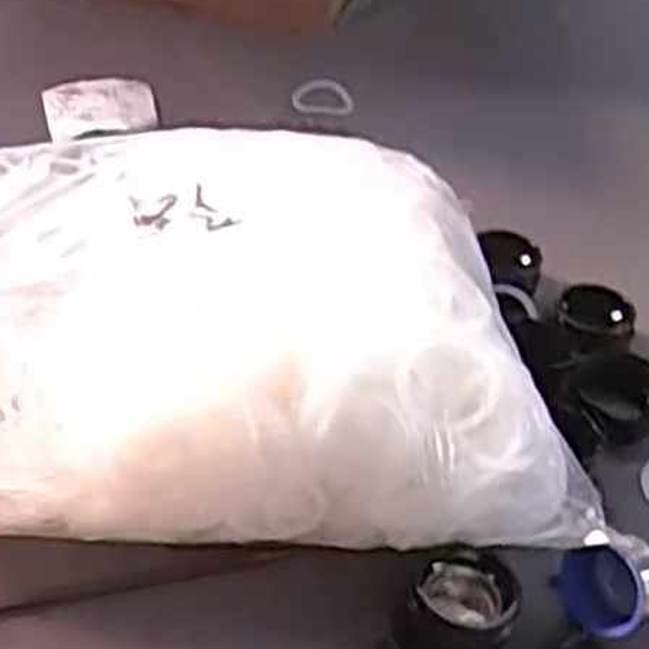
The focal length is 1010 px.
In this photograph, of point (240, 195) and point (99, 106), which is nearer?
point (240, 195)

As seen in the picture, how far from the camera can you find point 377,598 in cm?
61.6

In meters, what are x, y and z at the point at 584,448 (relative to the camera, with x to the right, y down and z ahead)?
(0.174, 0.086, 0.714)

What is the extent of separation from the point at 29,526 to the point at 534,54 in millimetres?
909

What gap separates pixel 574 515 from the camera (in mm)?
596

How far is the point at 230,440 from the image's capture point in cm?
55.6

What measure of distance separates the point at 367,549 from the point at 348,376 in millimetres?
136

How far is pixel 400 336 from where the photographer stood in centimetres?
57.9

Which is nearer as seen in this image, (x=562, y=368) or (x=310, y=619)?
(x=310, y=619)

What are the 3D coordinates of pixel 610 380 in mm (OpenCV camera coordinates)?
(209, 45, 792)

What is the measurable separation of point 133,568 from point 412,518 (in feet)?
0.591

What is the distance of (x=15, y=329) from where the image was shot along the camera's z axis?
616 millimetres

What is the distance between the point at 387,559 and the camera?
24.88 inches

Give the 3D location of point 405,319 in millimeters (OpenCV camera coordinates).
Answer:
(44, -1, 585)

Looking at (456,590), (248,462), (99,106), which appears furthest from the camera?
(99,106)

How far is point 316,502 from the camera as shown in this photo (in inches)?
23.02

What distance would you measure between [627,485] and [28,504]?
410mm

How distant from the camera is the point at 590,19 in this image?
131.6 centimetres

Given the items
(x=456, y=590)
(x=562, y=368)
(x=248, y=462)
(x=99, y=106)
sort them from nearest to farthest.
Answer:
(x=248, y=462) → (x=456, y=590) → (x=562, y=368) → (x=99, y=106)

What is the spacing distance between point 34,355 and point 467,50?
786mm

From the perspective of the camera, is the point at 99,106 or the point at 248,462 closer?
the point at 248,462

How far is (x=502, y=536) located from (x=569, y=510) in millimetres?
40

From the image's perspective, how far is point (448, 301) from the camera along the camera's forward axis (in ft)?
2.002
